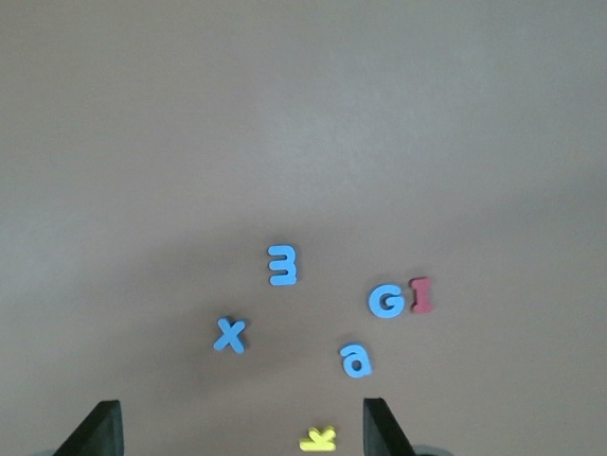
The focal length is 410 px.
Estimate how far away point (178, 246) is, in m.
0.395
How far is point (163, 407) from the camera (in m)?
0.422
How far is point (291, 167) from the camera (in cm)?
37.7
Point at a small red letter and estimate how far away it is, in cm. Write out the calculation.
Pixel: (421, 295)
Endpoints: (419, 277), (422, 312)
Size in pixels = sqrt((422 - 419)**2 + (312 - 277)**2) = 35 px
Real size ~ 3.5 cm
Distance from the camera = focal length * real size / size in pixels = 410 * 3.5 / 35 = 41.0 cm
